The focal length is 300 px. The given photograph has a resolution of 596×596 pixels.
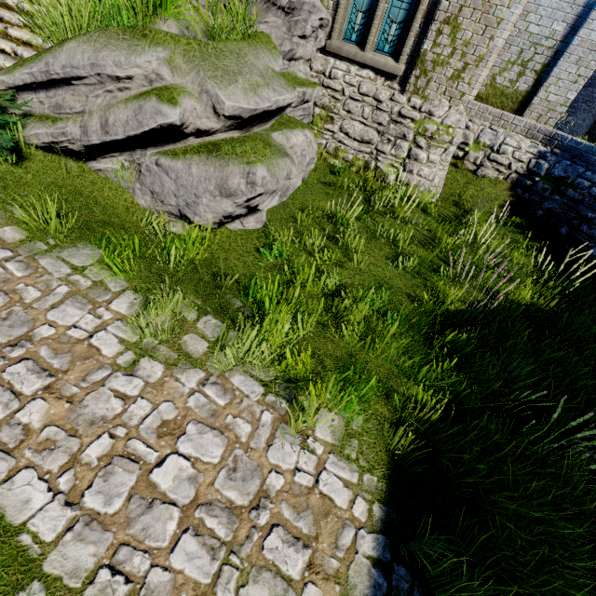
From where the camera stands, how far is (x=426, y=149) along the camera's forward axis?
344 inches

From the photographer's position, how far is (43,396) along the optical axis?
106 inches

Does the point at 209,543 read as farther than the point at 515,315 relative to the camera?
No

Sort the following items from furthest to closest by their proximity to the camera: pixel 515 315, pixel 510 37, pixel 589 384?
pixel 510 37 → pixel 515 315 → pixel 589 384

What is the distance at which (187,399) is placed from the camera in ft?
10.0

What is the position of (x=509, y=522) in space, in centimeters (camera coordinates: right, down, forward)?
(205, 218, 289)

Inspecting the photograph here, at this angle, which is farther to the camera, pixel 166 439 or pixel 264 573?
pixel 166 439

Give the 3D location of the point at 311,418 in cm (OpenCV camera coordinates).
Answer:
(14, 129, 319)

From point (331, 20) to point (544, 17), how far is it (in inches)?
246

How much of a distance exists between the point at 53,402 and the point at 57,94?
14.9ft

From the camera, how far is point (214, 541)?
93.2 inches

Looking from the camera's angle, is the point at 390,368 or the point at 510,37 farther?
the point at 510,37

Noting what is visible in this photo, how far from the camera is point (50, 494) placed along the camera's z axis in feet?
7.43

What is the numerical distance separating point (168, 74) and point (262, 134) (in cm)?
160

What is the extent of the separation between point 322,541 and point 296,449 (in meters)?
0.77

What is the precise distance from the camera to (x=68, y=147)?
4645 millimetres

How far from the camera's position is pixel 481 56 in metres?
7.53

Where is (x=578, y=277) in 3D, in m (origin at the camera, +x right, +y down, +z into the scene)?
(6.74, -0.48, 7.15)

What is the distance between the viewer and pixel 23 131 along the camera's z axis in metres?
4.64

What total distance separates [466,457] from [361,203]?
6.53 meters

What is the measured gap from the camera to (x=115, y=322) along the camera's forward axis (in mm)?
3389

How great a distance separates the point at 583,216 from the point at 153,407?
1051cm

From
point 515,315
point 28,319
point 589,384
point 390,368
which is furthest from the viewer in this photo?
point 515,315
